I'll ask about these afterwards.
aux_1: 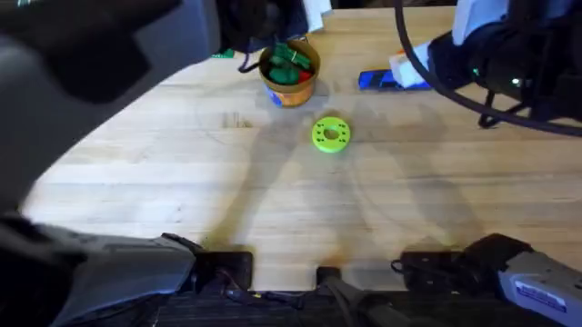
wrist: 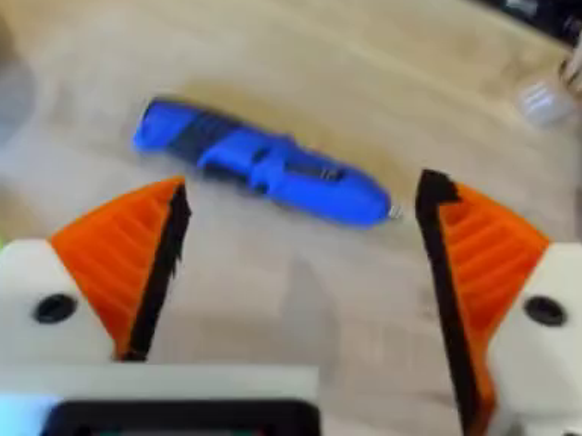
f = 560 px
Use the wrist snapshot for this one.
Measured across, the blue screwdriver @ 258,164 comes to 4.7 centimeters.
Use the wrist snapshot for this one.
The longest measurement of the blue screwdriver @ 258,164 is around 20.4 centimeters.
